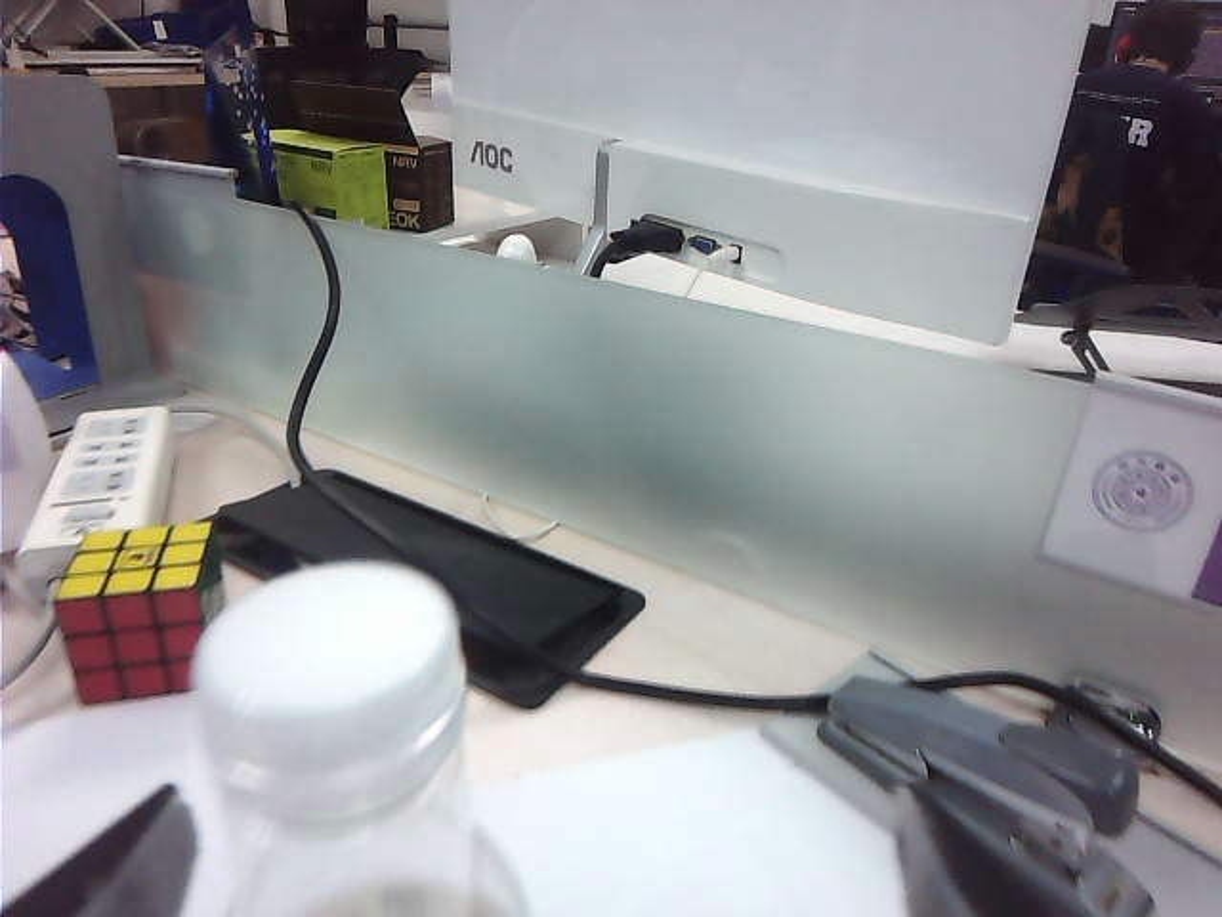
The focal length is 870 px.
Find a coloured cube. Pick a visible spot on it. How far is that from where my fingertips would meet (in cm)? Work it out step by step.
Where the fingertips would meet: pixel (540, 794), depth ≈ 9.6 cm
Coloured cube: pixel (138, 597), depth ≈ 37.8 cm
Ahead = object depth - fingertip depth = 37.8 - 9.6 = 28.2 cm
Right of the fingertips ≈ -20.0 cm
Down from the fingertips ≈ 2.4 cm
Distance = √(ahead² + right² + down²) = √(28.2² + (-20.0)² + 2.4²) = 34.7 cm
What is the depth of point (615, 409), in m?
0.506
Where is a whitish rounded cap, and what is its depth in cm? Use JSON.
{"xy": [329, 673], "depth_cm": 13.6}
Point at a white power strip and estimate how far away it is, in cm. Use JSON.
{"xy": [111, 472], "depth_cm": 50.3}
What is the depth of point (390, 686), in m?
0.136
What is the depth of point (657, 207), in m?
0.623
